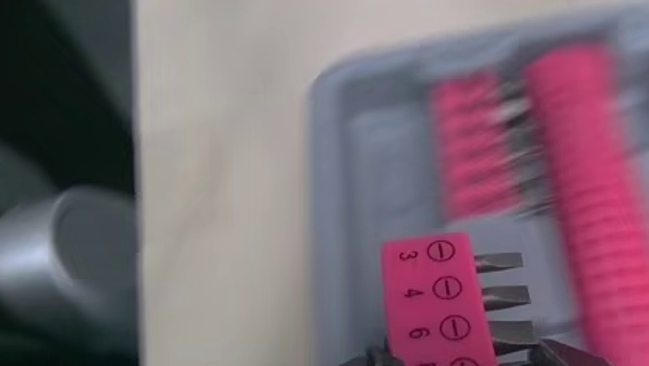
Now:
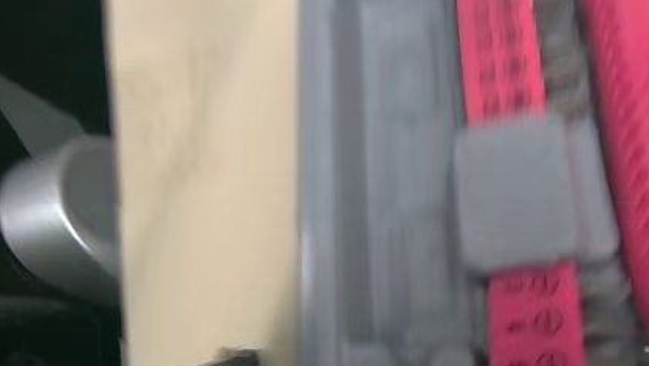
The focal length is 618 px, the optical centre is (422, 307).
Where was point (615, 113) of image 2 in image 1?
[569, 213]
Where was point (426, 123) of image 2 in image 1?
[414, 217]
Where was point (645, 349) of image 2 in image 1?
moved
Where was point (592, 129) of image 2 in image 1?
[551, 224]
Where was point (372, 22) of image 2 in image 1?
[366, 134]
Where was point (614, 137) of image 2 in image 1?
[568, 231]
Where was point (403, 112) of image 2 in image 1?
[394, 207]
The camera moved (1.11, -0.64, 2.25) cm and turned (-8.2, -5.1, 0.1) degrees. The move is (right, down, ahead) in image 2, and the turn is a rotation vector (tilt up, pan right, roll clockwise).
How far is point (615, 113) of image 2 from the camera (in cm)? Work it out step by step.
In image 1: (569, 213)
Lens distortion: small
Without the rotation = (569, 213) rotated by (8.2, 5.1, -0.1) degrees = (634, 116)
Shift in x = 634 - 615 = 19 px
Pixels from centre = 634 - 422 = 212 px
Depth = (focal length × move right - pixels from centre × move ahead) / shift = (618 × 1.11 - 212 × 2.25) / 19 = (685.98 - 477) / 19 = 208.98 / 19 = 11.0 cm
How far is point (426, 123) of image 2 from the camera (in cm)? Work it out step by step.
In image 1: (414, 217)
Lens distortion: small
Without the rotation = (414, 217) rotated by (8.2, 5.1, -0.1) degrees = (470, 124)
Shift in x = 470 - 426 = 44 px
Pixels from centre = 470 - 422 = 48 px
Depth = (focal length × move right - pixels from centre × move ahead) / shift = (618 × 1.11 - 48 × 2.25) / 44 = (685.98 - 108) / 44 = 577.98 / 44 = 13.1 cm
